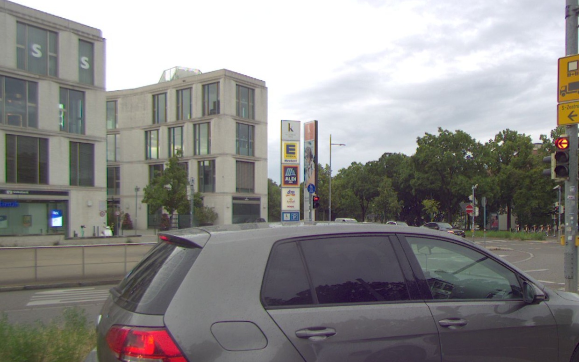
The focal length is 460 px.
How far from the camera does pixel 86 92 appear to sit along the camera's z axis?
40.0 metres

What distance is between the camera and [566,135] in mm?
52663

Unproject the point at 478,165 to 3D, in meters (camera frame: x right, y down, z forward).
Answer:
(25.87, -2.04, 60.56)

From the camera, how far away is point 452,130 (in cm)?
5933

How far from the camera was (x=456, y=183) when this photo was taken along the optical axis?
56.0 m

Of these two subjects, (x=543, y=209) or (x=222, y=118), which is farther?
(x=543, y=209)

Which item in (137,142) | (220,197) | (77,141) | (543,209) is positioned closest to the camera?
(77,141)

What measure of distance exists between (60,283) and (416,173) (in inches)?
2055

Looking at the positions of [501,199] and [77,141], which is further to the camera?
[501,199]

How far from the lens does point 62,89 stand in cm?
3889

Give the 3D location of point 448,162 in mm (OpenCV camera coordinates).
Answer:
(20476, -2322, 57461)

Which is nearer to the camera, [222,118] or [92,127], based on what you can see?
[92,127]

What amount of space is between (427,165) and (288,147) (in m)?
32.4

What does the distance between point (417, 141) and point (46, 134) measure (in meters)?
44.9

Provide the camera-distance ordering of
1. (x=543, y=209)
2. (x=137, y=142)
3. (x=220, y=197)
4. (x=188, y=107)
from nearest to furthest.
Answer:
(x=220, y=197)
(x=188, y=107)
(x=137, y=142)
(x=543, y=209)

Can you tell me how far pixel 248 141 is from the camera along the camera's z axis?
173ft

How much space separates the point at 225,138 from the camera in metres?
49.8

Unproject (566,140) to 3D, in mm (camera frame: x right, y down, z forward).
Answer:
(33422, -4846, 52337)

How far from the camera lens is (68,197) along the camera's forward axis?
3842cm

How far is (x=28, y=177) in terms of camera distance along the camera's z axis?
3674 centimetres

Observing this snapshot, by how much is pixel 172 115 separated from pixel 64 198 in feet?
62.2

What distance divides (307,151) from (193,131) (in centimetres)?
1783

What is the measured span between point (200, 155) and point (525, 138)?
136 ft
